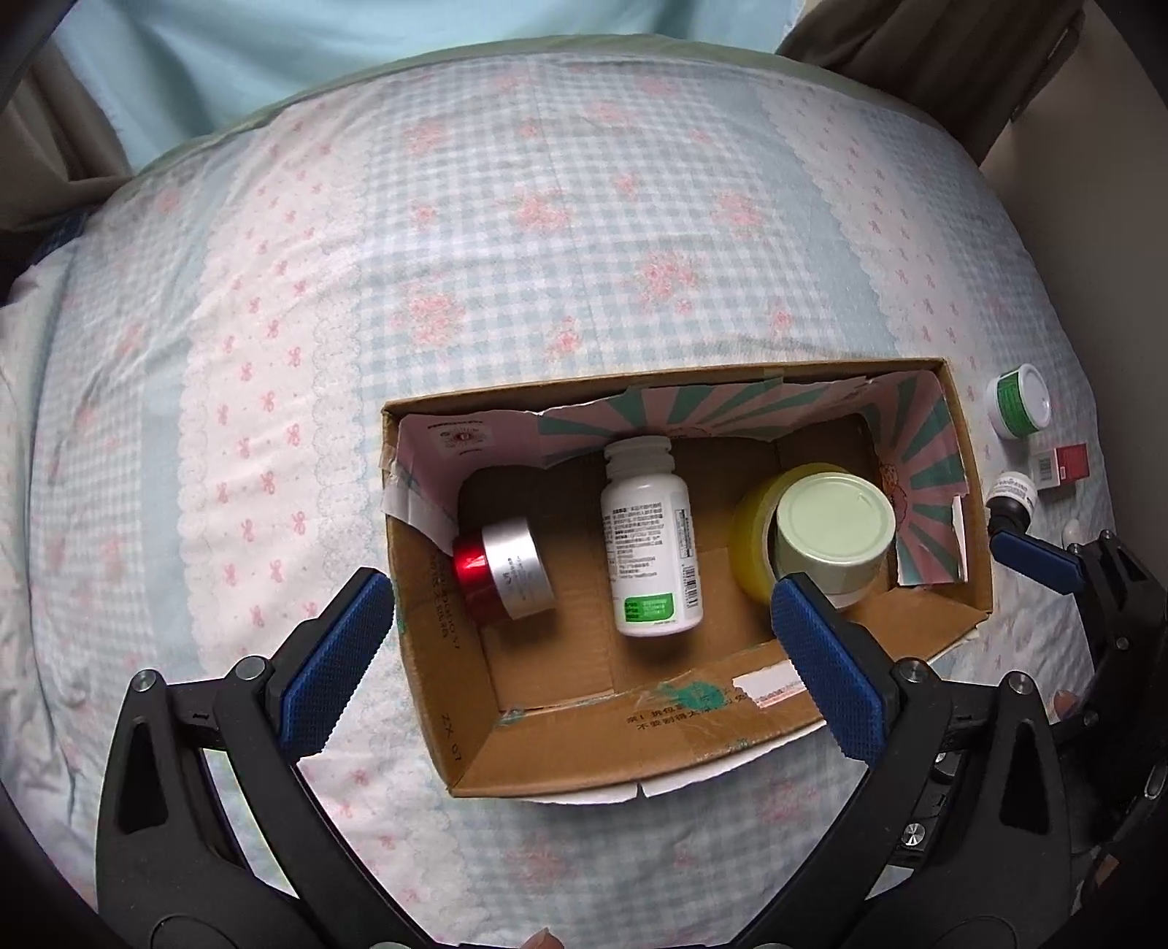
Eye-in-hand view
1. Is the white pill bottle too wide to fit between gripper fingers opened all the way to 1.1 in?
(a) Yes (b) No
(a) Yes
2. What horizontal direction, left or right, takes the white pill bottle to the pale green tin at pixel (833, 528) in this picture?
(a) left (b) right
(b) right
